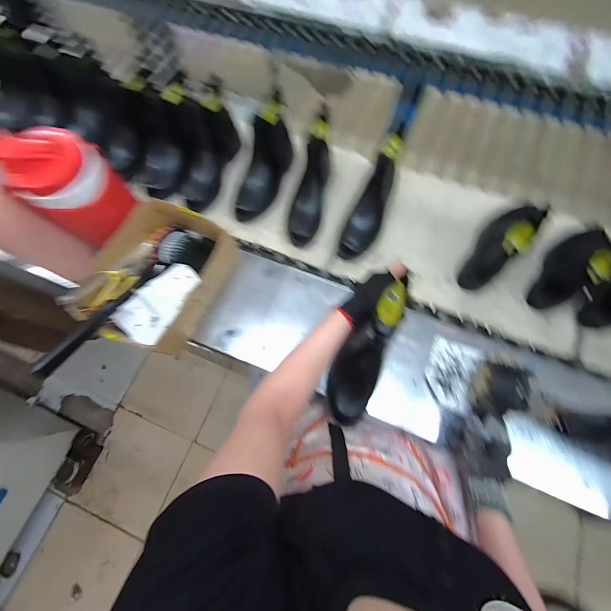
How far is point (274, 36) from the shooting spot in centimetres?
90.3

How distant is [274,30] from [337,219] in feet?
2.46

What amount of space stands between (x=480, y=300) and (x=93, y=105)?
42.94 inches

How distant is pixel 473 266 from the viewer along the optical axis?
593mm

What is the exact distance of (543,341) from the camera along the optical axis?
0.59m

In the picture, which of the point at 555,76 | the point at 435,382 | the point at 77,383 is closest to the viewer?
the point at 435,382

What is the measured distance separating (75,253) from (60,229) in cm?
5.0

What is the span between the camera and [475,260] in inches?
23.14

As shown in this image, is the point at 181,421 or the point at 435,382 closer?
the point at 435,382

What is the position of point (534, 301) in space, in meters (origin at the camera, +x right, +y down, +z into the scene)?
(0.508, -0.009, 0.603)

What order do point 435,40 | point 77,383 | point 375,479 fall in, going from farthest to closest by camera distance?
1. point 77,383
2. point 435,40
3. point 375,479

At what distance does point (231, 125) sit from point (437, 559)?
33.38 inches

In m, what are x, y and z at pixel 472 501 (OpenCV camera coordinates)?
(0.262, 0.307, 0.428)

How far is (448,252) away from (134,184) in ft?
2.58

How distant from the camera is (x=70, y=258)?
551mm

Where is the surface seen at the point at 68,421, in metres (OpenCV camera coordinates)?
(-1.010, 0.495, 1.163)

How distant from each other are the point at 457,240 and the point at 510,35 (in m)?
0.71

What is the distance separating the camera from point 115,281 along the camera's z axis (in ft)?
1.74

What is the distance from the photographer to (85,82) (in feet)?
2.31

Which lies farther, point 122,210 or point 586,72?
point 586,72

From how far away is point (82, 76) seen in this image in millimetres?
701

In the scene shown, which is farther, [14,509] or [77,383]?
[77,383]

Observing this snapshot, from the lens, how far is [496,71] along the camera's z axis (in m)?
0.79
